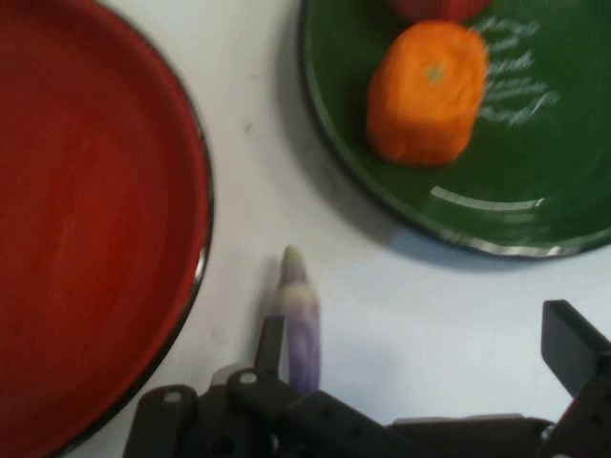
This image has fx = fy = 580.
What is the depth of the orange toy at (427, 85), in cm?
27.8
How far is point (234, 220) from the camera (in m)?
0.300
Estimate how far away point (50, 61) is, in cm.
30.0
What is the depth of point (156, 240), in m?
0.285
